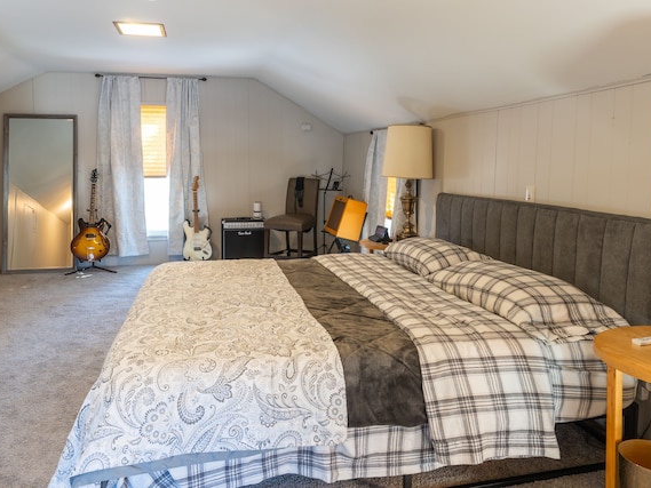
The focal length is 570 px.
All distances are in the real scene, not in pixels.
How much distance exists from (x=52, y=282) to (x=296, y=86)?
121 inches

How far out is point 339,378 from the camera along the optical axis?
6.05 feet

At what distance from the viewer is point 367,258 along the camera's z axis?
364 cm

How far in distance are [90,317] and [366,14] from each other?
2981 millimetres

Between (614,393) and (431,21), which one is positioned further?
(431,21)

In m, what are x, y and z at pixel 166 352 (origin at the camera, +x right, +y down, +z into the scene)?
(-0.52, 0.36, 1.84)

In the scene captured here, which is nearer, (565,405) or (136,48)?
(565,405)

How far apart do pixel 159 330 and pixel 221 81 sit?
4.86m

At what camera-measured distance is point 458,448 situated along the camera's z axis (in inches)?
74.4

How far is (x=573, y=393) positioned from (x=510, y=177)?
1506 mm

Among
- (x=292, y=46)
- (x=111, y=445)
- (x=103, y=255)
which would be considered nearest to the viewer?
(x=111, y=445)

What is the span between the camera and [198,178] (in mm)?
6354

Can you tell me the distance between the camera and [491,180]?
11.3ft

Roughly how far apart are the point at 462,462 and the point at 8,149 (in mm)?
5633

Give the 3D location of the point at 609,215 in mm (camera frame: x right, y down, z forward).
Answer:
(1189, -120, 2403)

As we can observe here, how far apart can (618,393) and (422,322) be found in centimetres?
69

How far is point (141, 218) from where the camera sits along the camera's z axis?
248 inches

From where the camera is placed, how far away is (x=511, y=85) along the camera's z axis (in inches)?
117

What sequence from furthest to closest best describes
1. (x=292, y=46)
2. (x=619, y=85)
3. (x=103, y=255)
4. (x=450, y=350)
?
(x=103, y=255)
(x=292, y=46)
(x=619, y=85)
(x=450, y=350)

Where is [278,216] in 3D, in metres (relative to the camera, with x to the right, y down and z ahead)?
(-0.50, -0.29, 6.05)

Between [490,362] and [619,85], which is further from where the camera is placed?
[619,85]

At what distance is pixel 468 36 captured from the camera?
2722 mm

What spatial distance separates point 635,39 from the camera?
2083 mm
